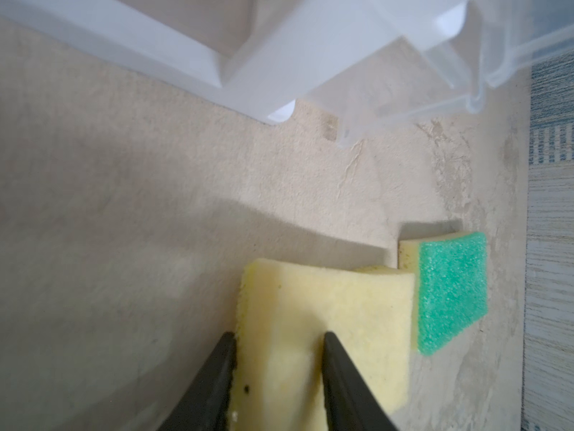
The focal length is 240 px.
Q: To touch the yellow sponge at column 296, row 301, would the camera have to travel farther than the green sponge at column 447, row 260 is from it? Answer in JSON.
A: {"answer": "no"}
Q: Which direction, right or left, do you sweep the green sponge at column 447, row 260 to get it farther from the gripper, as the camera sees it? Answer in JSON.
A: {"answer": "right"}
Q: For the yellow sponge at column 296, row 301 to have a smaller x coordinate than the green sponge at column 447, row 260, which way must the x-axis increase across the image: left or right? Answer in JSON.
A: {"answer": "right"}
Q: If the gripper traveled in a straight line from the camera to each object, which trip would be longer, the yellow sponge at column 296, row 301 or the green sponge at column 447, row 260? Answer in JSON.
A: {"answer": "the green sponge"}
